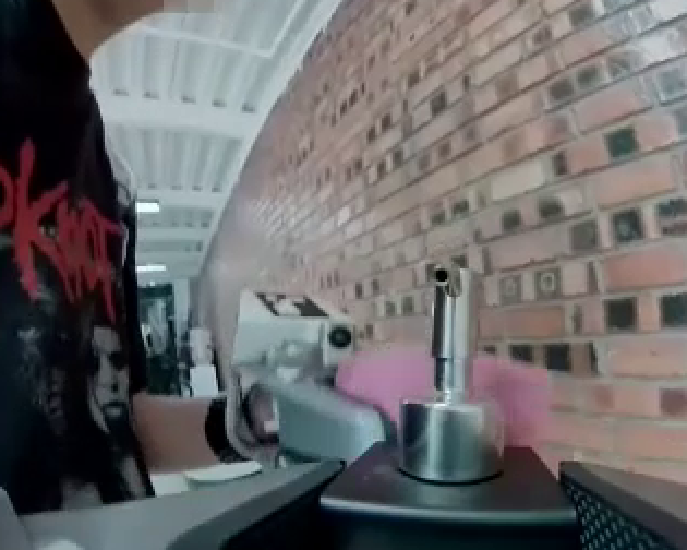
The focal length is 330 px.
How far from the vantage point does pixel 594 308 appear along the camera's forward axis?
0.376m

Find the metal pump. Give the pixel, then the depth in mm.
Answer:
(446, 352), 96 mm

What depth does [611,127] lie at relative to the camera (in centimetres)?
34.9

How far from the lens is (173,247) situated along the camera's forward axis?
4.817 metres

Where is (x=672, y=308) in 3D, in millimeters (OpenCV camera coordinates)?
(403, 35, 274)

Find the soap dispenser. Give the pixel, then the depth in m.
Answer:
(452, 439), 0.087 m

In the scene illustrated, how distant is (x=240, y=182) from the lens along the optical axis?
2.743 meters

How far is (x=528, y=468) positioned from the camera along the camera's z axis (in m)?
0.085

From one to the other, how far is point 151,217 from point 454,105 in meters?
4.414

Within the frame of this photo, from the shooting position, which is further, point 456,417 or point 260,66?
point 260,66

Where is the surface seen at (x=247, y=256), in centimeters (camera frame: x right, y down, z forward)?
(-68.3, -13.3, 244.8)

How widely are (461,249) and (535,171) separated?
21.3cm

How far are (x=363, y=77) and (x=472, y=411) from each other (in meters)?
1.134

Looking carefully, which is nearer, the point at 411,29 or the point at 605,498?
the point at 605,498

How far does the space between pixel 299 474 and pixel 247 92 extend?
285.2 centimetres

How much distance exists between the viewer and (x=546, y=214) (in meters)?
0.452

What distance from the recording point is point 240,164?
2770 mm

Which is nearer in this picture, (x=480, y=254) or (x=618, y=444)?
(x=618, y=444)

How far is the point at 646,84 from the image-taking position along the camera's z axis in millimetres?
297
